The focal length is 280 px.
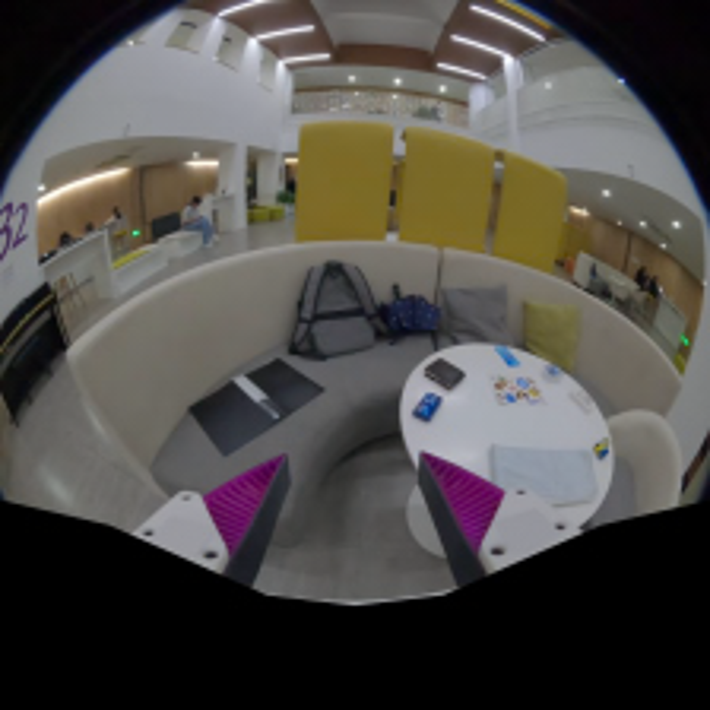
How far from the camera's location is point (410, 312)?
4.756 feet

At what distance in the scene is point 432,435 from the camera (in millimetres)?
683

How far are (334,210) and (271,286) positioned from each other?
637mm

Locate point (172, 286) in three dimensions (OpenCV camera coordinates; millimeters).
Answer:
(-660, -243, 821)

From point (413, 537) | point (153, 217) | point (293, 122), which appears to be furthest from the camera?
point (293, 122)

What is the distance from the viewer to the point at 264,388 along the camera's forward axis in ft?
3.644

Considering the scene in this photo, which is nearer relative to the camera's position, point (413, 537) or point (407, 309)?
point (413, 537)

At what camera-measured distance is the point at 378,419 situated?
1.241 meters

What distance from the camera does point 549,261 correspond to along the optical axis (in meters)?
1.546

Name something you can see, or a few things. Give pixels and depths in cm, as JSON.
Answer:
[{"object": "yellow panels", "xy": [435, 191], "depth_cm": 137.1}, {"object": "dark bag", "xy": [331, 312], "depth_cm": 134.9}, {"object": "curved pale bench", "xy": [191, 334], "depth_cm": 93.7}, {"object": "round white counter", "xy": [477, 423], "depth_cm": 71.9}]

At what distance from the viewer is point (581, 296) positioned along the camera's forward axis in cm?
125.7

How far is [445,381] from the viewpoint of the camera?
2.750ft

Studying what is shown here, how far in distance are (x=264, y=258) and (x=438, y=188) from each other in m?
1.063

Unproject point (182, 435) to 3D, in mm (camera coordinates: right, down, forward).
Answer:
(-648, 306, 857)

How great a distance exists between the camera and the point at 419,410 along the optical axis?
730 mm

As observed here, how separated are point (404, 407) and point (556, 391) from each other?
2.034 ft

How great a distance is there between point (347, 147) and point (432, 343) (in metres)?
1.233

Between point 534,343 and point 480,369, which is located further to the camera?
point 534,343
